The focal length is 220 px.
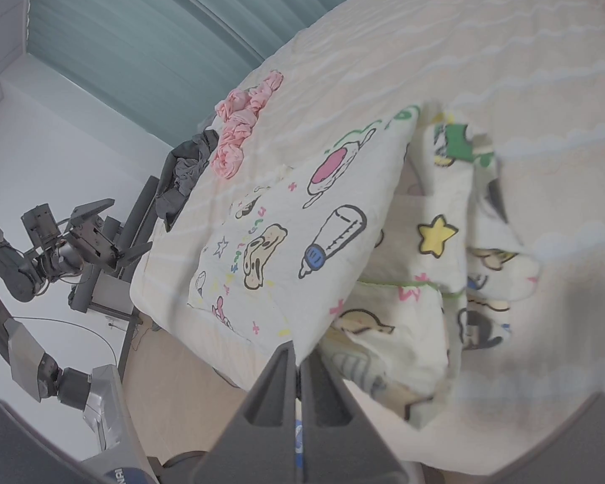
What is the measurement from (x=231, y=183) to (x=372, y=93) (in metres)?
0.320

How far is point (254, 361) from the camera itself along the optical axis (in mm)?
203

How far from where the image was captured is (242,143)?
527mm

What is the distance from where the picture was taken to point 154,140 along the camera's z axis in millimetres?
2008

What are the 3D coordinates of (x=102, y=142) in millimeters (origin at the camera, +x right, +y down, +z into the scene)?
(-2085, -1018, 1592)

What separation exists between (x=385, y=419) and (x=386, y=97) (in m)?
0.317

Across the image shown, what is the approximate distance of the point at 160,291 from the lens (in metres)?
0.488

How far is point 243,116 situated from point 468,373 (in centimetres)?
64.7

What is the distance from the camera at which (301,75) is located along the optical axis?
18.14 inches

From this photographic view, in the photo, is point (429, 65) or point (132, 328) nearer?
point (429, 65)

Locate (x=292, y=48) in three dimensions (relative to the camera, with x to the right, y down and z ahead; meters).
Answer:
(-0.034, -0.823, 0.725)

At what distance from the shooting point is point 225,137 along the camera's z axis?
1.702ft

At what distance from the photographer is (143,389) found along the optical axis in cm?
137.6

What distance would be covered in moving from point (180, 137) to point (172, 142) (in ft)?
0.584

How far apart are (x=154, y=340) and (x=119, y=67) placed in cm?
248.4

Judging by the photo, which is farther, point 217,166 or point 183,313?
point 217,166

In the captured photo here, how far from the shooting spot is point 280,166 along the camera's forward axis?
0.318 meters

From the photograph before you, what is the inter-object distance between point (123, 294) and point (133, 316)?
27.8cm

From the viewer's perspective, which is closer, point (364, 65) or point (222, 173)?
point (364, 65)

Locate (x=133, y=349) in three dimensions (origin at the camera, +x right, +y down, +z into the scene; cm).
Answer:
(-184.4, 122.2, 186.2)

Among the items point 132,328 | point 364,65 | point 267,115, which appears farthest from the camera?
point 132,328

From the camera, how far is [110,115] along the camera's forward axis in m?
1.593

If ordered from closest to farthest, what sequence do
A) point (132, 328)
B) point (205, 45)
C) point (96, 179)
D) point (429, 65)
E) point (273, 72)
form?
point (429, 65)
point (273, 72)
point (205, 45)
point (96, 179)
point (132, 328)
